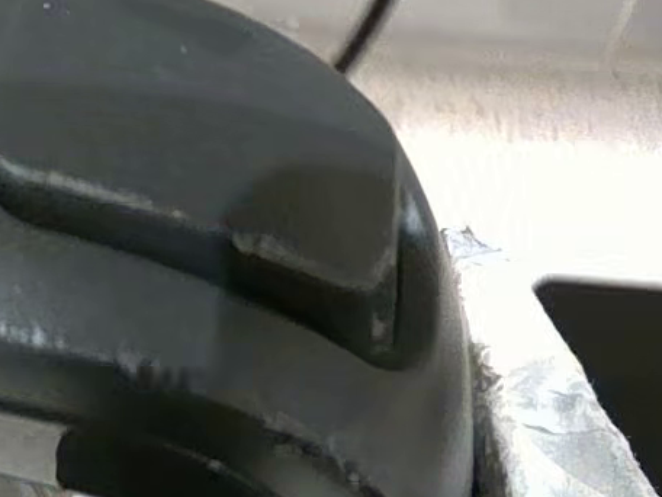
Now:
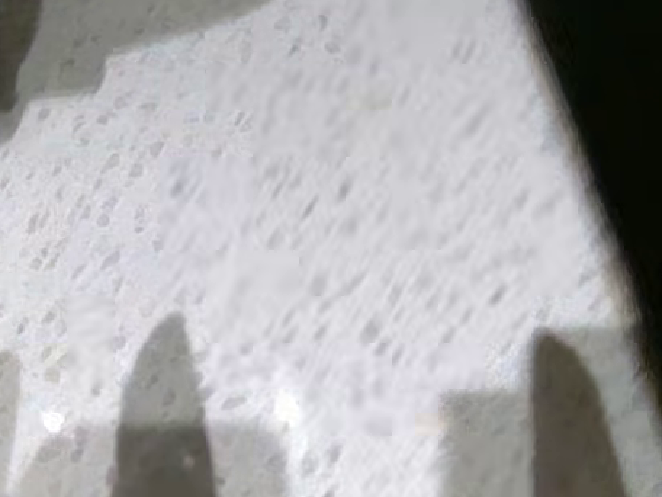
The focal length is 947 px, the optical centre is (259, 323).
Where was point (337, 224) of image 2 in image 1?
out of view
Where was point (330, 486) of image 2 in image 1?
out of view
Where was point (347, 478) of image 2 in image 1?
out of view
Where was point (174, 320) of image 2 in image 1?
out of view
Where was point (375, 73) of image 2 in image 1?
out of view
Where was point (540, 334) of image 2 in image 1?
out of view
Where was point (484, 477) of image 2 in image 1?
out of view
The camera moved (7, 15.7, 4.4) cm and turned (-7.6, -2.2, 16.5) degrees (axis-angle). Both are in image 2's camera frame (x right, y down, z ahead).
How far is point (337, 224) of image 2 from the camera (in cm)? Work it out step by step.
In image 1: out of view, so can't triangulate
Depth ≈ 18.6 cm
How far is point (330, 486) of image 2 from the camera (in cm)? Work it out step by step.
In image 1: out of view, so can't triangulate
Depth ≈ 16.4 cm
